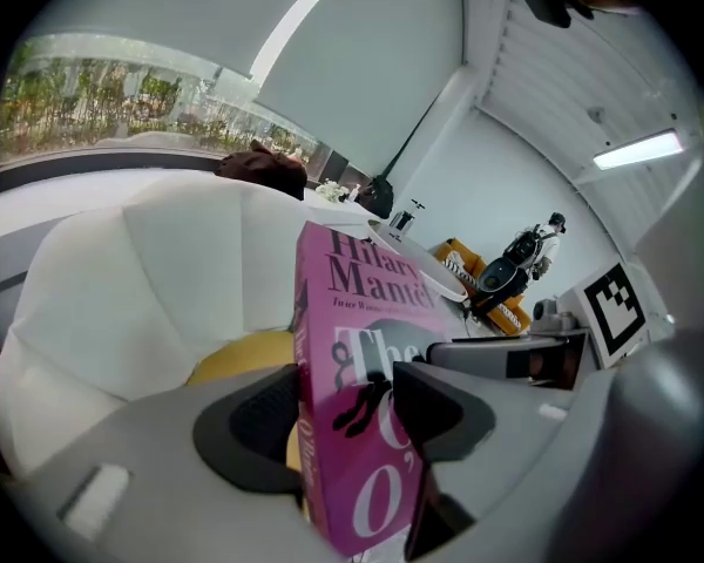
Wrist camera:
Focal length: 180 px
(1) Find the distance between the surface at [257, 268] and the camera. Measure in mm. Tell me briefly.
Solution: That's 357 mm.
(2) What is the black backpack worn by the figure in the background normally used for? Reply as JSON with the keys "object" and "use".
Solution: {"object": "backpack", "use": "carrying belongings on the back"}
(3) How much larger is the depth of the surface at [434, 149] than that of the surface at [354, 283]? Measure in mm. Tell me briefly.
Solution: Estimated 1555 mm.
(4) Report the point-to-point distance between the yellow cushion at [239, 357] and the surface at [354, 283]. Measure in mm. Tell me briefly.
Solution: About 347 mm.
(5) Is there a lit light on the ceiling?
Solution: Yes, a bright rectangular light is on at the upper right.
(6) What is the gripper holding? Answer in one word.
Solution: Book
